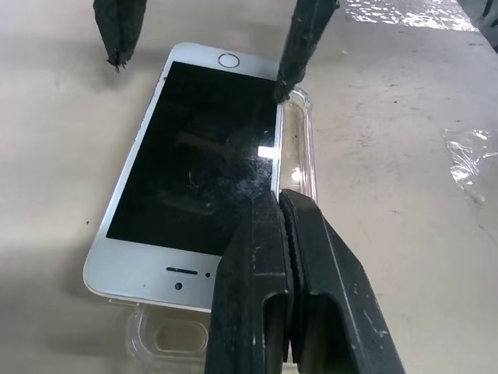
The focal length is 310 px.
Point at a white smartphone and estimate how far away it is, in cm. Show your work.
Location: (205, 155)
Opposite edges: (129, 155), (243, 201)
Size in the image = sqrt((243 - 129)^2 + (201 - 155)^2) = 123 px
True size ≈ 4.8 cm
Depth = focal length * true size / size in the image = 310 * 4.8 / 123 = 12.1 cm
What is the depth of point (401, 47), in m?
0.195
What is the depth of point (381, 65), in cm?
18.3
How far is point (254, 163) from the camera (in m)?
0.122
